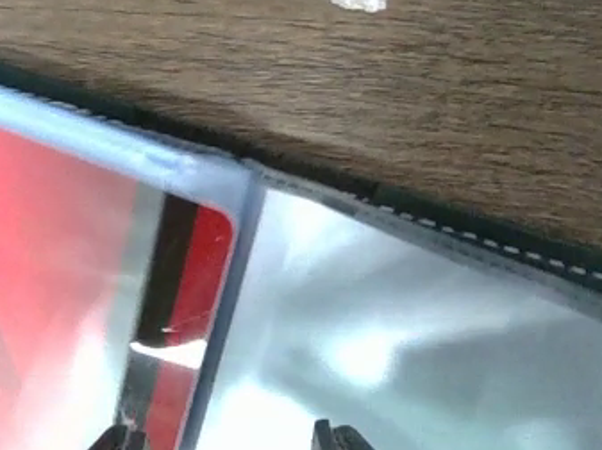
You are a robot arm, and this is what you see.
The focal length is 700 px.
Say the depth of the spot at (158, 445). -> around 117 mm
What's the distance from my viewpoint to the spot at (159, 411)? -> around 116 mm
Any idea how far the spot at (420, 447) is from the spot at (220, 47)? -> around 70 mm
